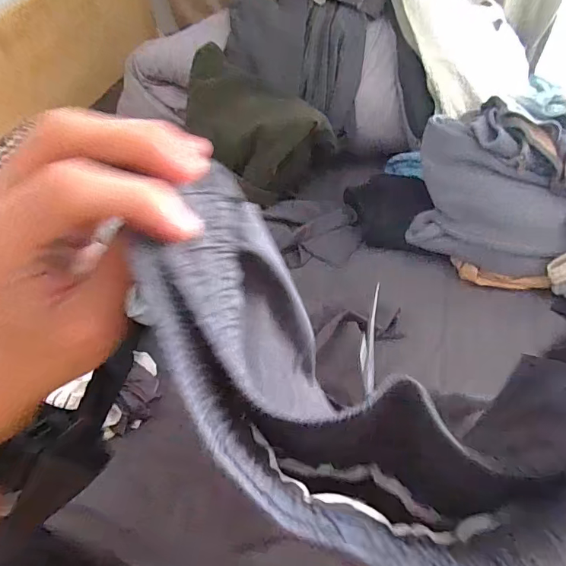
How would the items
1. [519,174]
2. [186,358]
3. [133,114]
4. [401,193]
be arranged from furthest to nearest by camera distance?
[133,114] > [401,193] > [519,174] > [186,358]

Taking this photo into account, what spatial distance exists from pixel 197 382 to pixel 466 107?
3.719 ft

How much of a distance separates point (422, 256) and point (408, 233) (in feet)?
0.20

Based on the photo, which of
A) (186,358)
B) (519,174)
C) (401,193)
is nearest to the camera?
(186,358)

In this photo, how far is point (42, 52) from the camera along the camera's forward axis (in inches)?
51.33

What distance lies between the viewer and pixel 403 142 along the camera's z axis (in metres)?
1.19

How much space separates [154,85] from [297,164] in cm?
51.3

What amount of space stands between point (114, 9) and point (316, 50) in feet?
3.02

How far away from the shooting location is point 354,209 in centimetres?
112.1

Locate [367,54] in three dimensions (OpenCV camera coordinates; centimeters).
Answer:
(21.3, -57.9, 111.8)

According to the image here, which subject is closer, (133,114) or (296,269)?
(296,269)

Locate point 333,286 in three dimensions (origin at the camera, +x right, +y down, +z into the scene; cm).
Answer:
(11.6, 0.8, 100.9)

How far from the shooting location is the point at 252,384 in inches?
11.27

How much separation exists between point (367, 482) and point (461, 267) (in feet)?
2.80

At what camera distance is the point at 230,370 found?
0.540 feet

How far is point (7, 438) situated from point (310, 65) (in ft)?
3.70

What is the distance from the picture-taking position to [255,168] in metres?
1.08

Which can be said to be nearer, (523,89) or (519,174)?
(519,174)

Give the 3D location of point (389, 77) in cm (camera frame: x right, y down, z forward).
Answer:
(27.5, -53.1, 114.4)

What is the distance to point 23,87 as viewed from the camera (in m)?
1.26

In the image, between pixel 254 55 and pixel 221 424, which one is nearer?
pixel 221 424

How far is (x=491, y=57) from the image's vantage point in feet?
3.91

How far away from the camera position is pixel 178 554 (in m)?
0.68
